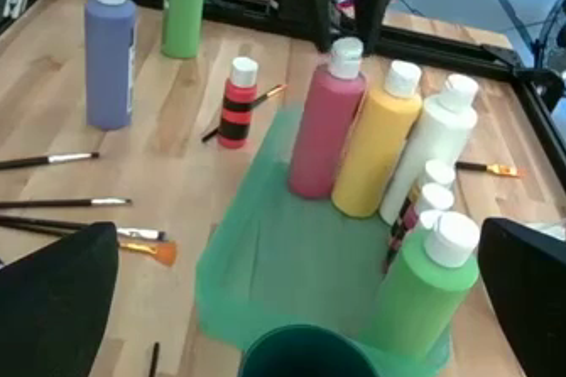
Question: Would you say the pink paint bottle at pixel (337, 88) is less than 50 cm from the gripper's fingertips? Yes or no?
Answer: Yes.

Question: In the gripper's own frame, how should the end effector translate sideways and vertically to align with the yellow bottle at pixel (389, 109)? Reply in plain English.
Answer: To line the gripper up with the yellow bottle at pixel (389, 109) in its own frame, it should move 9.9 cm right and 7.4 cm down.

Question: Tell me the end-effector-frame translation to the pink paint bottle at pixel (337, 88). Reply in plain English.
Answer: Move 5.5 cm right, 5.9 cm down and 37.0 cm forward.

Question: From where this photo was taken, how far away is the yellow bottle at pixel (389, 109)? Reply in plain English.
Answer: Roughly 47.2 cm.

